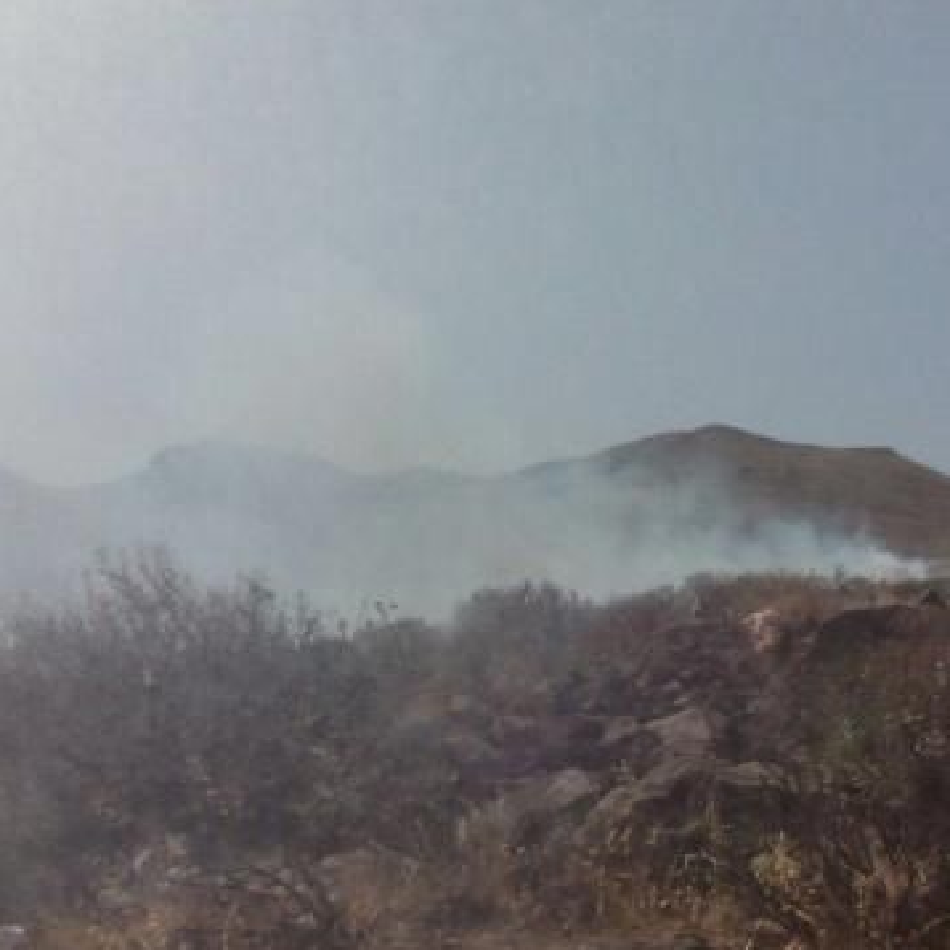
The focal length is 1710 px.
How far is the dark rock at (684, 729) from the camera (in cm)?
791.4
